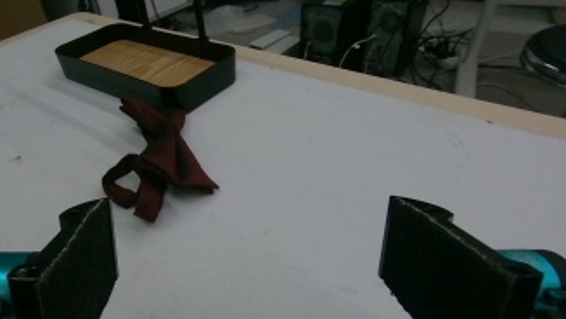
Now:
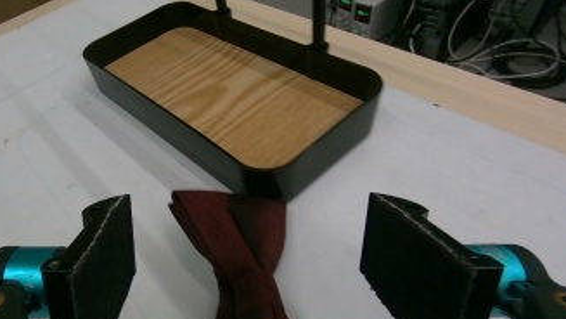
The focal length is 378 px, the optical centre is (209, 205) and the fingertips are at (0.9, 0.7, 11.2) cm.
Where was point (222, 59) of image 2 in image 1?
[147, 54]
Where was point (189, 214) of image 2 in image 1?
[131, 106]
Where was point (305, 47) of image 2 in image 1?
[195, 40]
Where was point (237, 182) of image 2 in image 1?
[158, 99]
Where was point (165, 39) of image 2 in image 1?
[109, 47]
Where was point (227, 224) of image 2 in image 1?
[153, 111]
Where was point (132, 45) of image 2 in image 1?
[88, 49]
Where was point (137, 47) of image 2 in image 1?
[91, 51]
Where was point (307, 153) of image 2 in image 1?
[193, 80]
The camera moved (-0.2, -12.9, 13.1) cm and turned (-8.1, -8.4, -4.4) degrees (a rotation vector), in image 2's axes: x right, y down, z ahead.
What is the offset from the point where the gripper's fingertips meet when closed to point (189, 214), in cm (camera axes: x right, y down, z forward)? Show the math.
Same point in image 1: (131, 106)
Lens distortion: small
Corrected for the turn = (131, 106) rotated by (8.1, 8.4, 4.4) degrees = (195, 45)
Parallax in y = 45 - 214 = -169 px
Pixels from centre = 45 - 205 = -160 px
Depth = (focal length * move down - pixels from centre * move ahead) / parallax = (378 * (-12.9) - (-160) * 13.1) / (-169) = (-4876.2 - (-2096)) / (-169) = -2780.2 / (-169) = 16.5 cm
Right of the camera = (x - centre x) * depth / focal length = (189 - 209) * 16.5 / 378 = -0.9 cm
Down from the camera = (y - centre y) * depth / focal length = (214 - 205) * 16.5 / 378 = 0.4 cm
From the fingertips = (right, down, depth) - fingertips = (-0.9, 0.4, 16.5) - (0.9, 0.7, 11.2) = (-1.8, -0.3, 5.3) cm
Between the fingers? no
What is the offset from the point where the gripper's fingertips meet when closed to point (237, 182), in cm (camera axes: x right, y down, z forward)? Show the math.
Same point in image 1: (158, 99)
Lens distortion: small
Corrected for the turn = (158, 99) rotated by (8.1, 8.4, 4.4) degrees = (223, 38)
Parallax in y = 38 - 182 = -144 px
Pixels from centre = 38 - 205 = -167 px
Depth = (focal length * move down - pixels from centre * move ahead) / parallax = (378 * (-12.9) - (-167) * 13.1) / (-144) = (-4876.2 - (-2187.7)) / (-144) = -2688.5 / (-144) = 18.7 cm
Right of the camera = (x - centre x) * depth / focal length = (237 - 209) * 18.7 / 378 = 1.4 cm
Down from the camera = (y - centre y) * depth / focal length = (182 - 205) * 18.7 / 378 = -1.1 cm
From the fingertips = (right, down, depth) - fingertips = (1.4, -1.1, 18.7) - (0.9, 0.7, 11.2) = (0.5, -1.8, 7.5) cm
Between the fingers? no
